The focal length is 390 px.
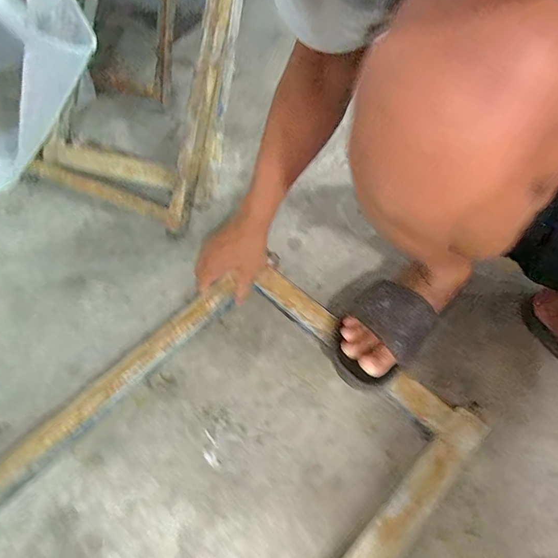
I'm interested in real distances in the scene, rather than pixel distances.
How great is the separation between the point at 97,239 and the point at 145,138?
36.7 centimetres

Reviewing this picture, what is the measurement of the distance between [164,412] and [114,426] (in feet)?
0.203

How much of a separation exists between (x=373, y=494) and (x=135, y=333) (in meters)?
0.389

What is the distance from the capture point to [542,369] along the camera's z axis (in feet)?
1.602

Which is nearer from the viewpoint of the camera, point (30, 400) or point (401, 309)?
point (401, 309)

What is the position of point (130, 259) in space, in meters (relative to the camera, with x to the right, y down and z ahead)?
(-0.247, -0.031, 0.657)

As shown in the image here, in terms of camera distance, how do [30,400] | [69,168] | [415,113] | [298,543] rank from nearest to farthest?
[415,113], [298,543], [30,400], [69,168]

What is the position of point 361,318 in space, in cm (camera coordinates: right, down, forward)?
(10.5, 5.1, 48.2)

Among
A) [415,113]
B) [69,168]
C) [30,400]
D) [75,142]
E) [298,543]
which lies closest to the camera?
[415,113]

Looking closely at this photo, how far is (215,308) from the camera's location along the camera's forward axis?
56.2 cm

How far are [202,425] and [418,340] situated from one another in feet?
1.003

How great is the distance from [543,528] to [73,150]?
3.096ft

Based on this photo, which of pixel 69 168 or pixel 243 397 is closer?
pixel 243 397

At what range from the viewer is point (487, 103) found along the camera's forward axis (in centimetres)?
15.8

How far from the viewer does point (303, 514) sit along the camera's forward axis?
1.422 feet

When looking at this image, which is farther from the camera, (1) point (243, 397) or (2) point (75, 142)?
(2) point (75, 142)

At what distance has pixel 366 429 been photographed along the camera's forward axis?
0.473 metres

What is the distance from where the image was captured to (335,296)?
577 millimetres

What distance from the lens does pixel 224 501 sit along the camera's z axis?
0.449m

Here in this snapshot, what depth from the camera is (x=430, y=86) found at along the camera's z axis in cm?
16.3

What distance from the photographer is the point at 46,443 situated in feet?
1.580

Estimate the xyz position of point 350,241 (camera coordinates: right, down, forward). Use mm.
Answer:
(120, -62, 641)

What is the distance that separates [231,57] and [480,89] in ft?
1.831
